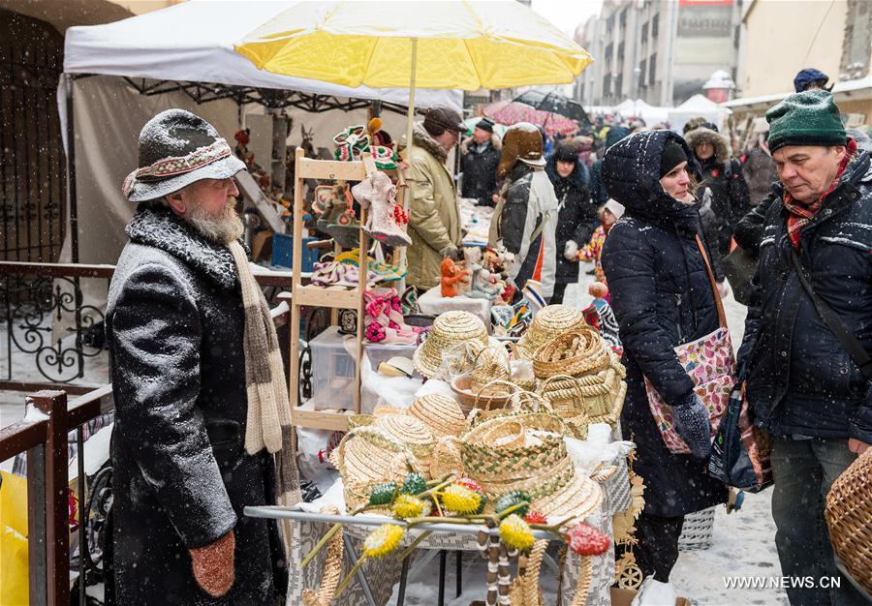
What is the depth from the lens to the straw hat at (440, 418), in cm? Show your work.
Edge pixels: (408, 413), (463, 413)
Actual span across the view ≈ 19.8 cm
Span in pixels = 463 - 408 = 55 px
Focal length ≈ 840 px
Distance from the camera = focal length · actual span / span in pixels = 840 · 19.8 / 55 = 302.4 cm
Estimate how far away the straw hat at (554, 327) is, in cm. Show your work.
Edge pixels: (517, 348), (581, 311)
Actual span across the view ≈ 34.6 cm
Span in pixels = √((581 - 517)² + (348 - 311)²) = 74 px
Distance from the camera = focal length · actual span / span in pixels = 840 · 34.6 / 74 = 392.8 cm
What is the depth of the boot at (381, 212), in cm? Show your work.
Edge pixels: (371, 171), (398, 246)
Actual span across the view ≈ 39.5 cm
Span in pixels = √((398 - 371)² + (246 - 171)²) = 80 px
Distance from the camera = focal length · actual span / span in pixels = 840 · 39.5 / 80 = 414.8 cm
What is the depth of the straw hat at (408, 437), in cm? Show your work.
Edge pixels: (376, 415), (431, 462)
Actual span across the view ≈ 23.2 cm
Span in pixels = √((431 - 376)² + (462 - 415)²) = 72 px
Distance from the camera = focal length · actual span / span in pixels = 840 · 23.2 / 72 = 270.7 cm
